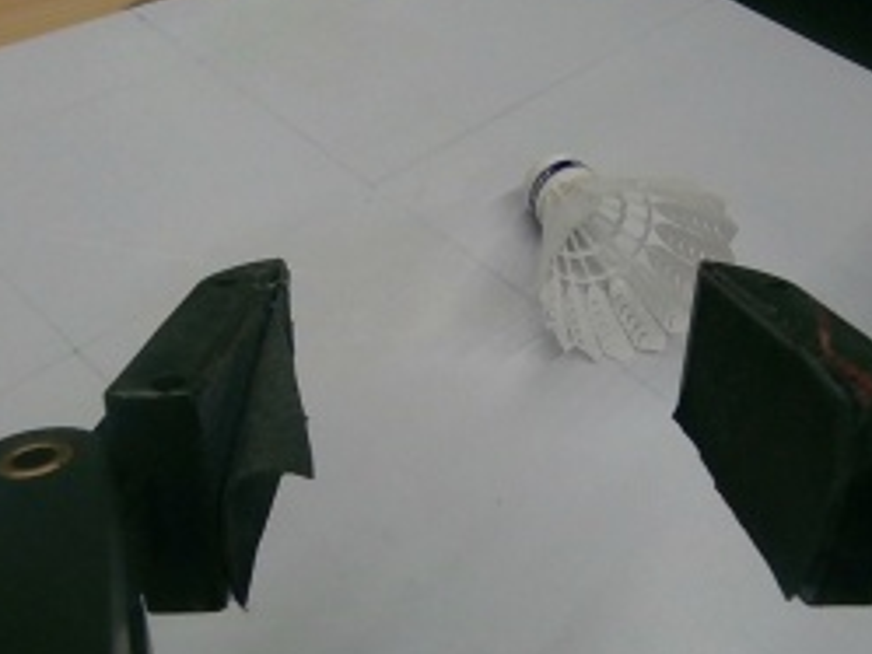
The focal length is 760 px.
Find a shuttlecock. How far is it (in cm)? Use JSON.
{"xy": [621, 253], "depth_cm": 25.9}
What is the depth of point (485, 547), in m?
0.20
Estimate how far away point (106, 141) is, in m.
0.28
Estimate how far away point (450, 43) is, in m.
0.35
